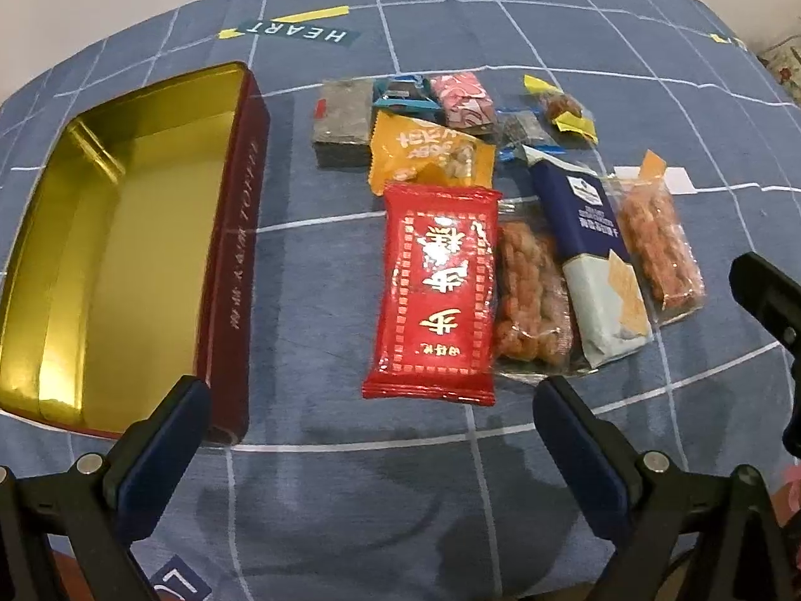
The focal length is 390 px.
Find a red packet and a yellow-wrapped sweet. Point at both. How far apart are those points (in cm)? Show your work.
Red packet: pixel (432, 346), depth ≈ 17.3 cm
Yellow-wrapped sweet: pixel (411, 149), depth ≈ 21.8 cm
Difference across the image ≈ 10.4 cm
Depth difference = 21.8 - 17.3 = 4.5 cm
Distance = √(difference across the image² + depth difference²) = √(10.4² + 4.5²) = 11.3 cm
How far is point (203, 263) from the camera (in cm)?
22.0
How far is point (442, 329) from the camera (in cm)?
17.5
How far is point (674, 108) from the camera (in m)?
0.243
